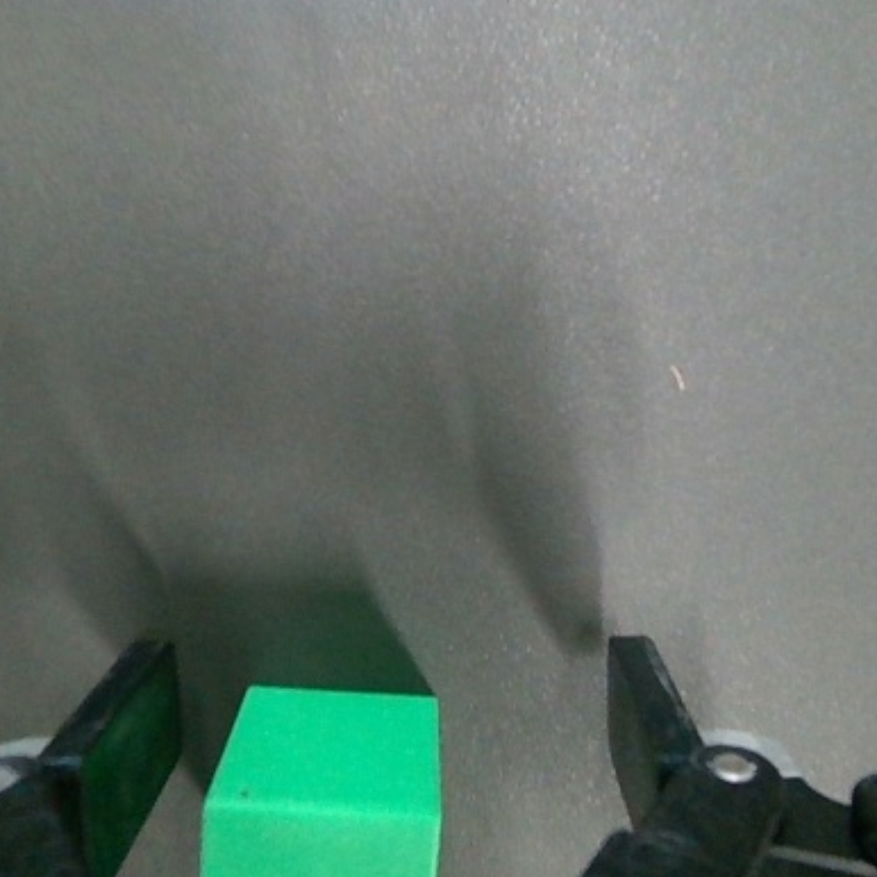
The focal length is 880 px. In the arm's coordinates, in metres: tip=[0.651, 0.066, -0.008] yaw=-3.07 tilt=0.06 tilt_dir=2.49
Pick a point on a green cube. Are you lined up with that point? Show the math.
Green cube: at (323, 798)
Spot straight below the gripper: (394, 708)
Error right in the image ≈ -0.011 m
Error up in the image ≈ 0.004 m
Image right, in the arm's axes = (cos(yaw), sin(yaw)) = (cos(-3.07), sin(-3.07)) = (-0.997, -0.072)
Image up, in the arm's axes = (-sin(yaw), cos(yaw)) = (0.072, -0.997)
Move = error right × image right + error up × image up = -0.011 × (-0.997, -0.072) + 0.004 × (0.072, -0.997) = (0.011, -0.003) m
Goal = tip + move = (0.651, 0.066) + (0.011, -0.003) = (0.662, 0.063) m
Distance to move = √(0.011² + (-0.003)²) = 0.011 m
Lined up (within 0.02 m)? 0.011 < 0.02, so yes
